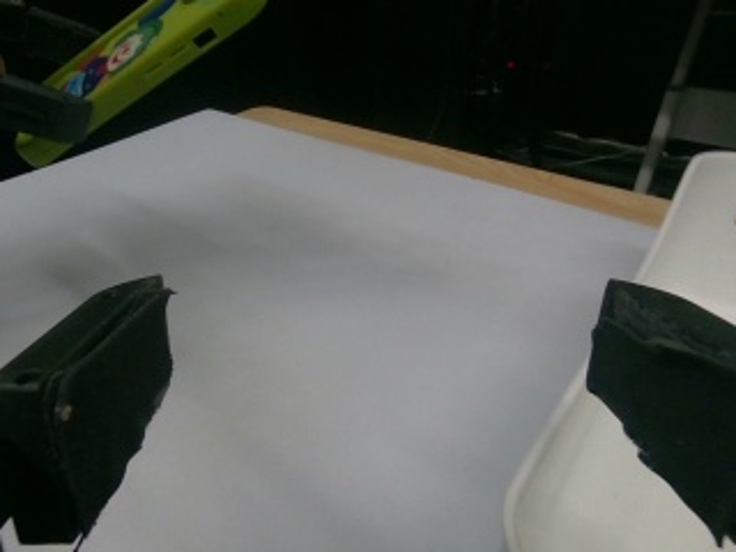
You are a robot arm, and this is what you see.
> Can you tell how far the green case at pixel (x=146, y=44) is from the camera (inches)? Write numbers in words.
nine inches
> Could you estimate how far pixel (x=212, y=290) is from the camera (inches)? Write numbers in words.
thirteen inches
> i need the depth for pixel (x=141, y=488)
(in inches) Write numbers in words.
nine inches
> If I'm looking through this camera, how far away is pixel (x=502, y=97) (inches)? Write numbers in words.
seventy-six inches
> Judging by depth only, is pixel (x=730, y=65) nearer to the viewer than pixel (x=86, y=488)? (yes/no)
no
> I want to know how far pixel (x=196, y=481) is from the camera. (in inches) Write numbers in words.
nine inches
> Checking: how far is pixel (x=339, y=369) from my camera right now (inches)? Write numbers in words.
eleven inches
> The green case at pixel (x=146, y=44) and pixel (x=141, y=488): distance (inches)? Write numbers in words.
eight inches
